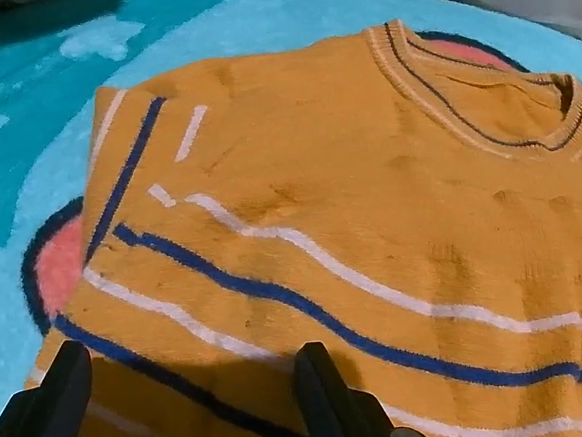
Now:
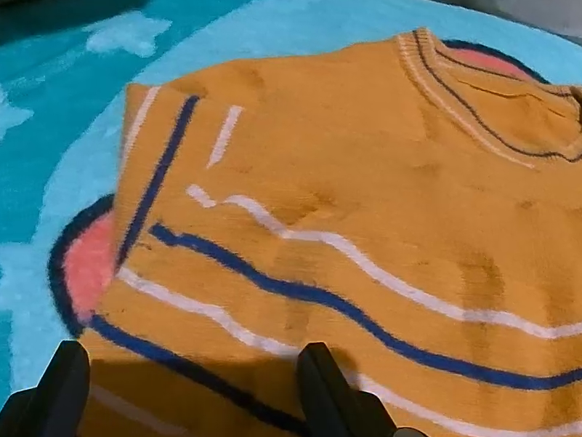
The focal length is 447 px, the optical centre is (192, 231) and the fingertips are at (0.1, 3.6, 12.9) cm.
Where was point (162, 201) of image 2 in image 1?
[127, 202]
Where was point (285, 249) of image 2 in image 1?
[245, 246]
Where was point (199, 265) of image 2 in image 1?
[159, 264]
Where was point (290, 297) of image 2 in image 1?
[249, 294]
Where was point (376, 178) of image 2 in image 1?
[344, 173]
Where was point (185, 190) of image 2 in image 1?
[148, 190]
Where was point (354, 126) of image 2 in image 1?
[324, 122]
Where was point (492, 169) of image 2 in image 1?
[468, 160]
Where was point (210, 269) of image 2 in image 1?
[169, 268]
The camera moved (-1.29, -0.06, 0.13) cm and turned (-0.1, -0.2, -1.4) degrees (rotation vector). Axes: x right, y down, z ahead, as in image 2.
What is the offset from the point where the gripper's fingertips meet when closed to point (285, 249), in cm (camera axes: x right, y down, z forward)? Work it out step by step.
Same point in image 1: (245, 246)
Lens distortion: small
With the camera's turn undone = (245, 246) rotated by (0.1, 0.2, 1.4) degrees = (246, 247)
Disparity in x = 246 - 285 = -39 px
Pixels from centre = 246 - 192 = 54 px
Depth = (focal length * move right - pixels from centre * move ahead) / disparity = (447 * (-1.29) - 54 * 0.13) / (-39) = (-576.63 - 7.02) / (-39) = -583.65 / (-39) = 15.0 cm
Right of the camera = (x - centre x) * depth / focal length = (285 - 192) * 15.0 / 447 = 3.1 cm
Down from the camera = (y - centre y) * depth / focal length = (249 - 231) * 15.0 / 447 = 0.6 cm
Offset = (right, down, depth) - fingertips = (3.1, 0.6, 15.0) - (0.1, 3.6, 12.9) = (3.0, -3.0, 2.1) cm
Between the fingers? no
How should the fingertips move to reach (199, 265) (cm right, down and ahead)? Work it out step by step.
Same point in image 1: (159, 264)
Lens distortion: small
With the camera's turn undone = (159, 264) rotated by (0.1, 0.2, 1.4) degrees = (160, 262)
Disparity in x = 160 - 199 = -39 px
Pixels from centre = 160 - 192 = -32 px
Depth = (focal length * move right - pixels from centre * move ahead) / disparity = (447 * (-1.29) - (-32) * 0.13) / (-39) = (-576.63 - (-4.16)) / (-39) = -572.47 / (-39) = 14.7 cm
Right of the camera = (x - centre x) * depth / focal length = (199 - 192) * 14.7 / 447 = 0.2 cm
Down from the camera = (y - centre y) * depth / focal length = (265 - 231) * 14.7 / 447 = 1.1 cm
Offset = (right, down, depth) - fingertips = (0.2, 1.1, 14.7) - (0.1, 3.6, 12.9) = (0.1, -2.5, 1.8) cm
Between the fingers? no
